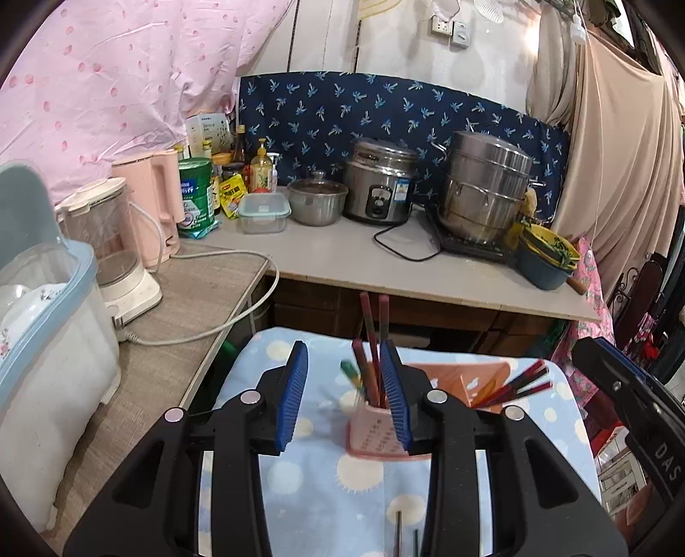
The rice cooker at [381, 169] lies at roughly 72.5 centimeters from the camera.
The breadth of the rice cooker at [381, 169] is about 21.9 centimeters.
